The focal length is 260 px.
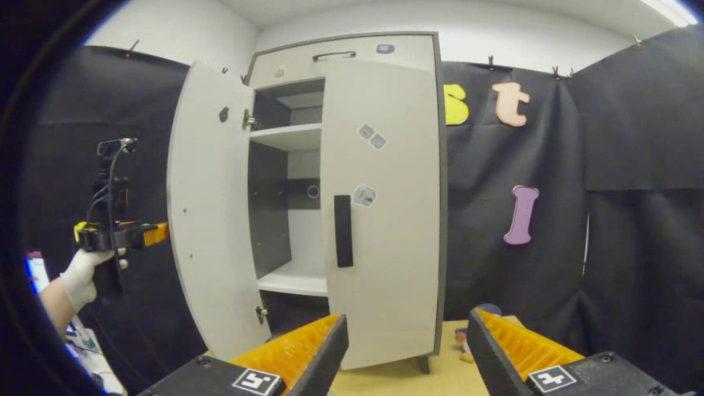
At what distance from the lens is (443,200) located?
1.620 feet

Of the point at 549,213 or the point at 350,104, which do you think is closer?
the point at 350,104

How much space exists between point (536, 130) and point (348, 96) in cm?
95.9

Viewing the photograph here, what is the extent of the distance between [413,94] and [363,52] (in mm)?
224

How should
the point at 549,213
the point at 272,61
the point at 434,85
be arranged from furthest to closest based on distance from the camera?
1. the point at 549,213
2. the point at 272,61
3. the point at 434,85

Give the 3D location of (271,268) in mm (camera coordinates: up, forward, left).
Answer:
(-254, 780, 272)

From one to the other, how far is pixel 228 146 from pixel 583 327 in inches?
65.36

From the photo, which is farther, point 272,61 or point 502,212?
point 502,212

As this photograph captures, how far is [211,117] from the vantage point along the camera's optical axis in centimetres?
47.6

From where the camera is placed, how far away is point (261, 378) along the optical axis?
6.6 cm

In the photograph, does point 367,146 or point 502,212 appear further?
point 502,212

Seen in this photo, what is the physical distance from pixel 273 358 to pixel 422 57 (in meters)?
0.665

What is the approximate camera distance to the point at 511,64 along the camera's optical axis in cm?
97.2

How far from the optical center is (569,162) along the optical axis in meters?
0.842

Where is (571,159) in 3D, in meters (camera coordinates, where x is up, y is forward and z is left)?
(0.230, 0.837, -0.982)

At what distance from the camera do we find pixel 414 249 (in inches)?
19.51

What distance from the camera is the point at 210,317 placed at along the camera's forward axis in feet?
1.477

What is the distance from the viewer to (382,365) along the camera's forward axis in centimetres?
60.8

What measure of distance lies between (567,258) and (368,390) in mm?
1052

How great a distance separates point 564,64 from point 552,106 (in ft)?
1.437

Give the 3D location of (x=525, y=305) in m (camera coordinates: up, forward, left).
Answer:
(-0.568, 0.884, -0.787)

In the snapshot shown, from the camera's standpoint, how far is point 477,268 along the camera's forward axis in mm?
975

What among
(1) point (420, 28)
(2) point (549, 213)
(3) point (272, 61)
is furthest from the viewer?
(1) point (420, 28)
